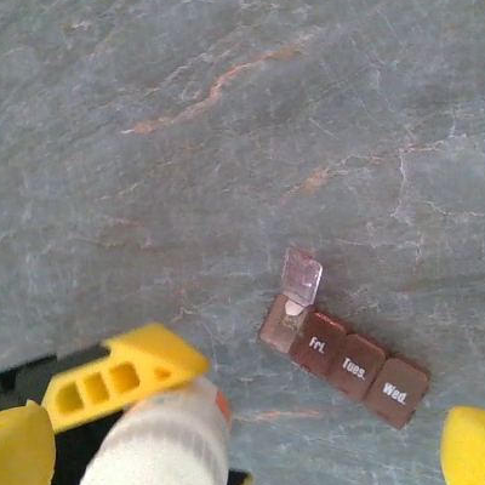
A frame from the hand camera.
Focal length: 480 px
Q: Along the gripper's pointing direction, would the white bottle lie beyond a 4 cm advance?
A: No
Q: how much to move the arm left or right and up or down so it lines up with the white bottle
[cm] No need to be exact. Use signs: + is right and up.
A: [-3, -4]
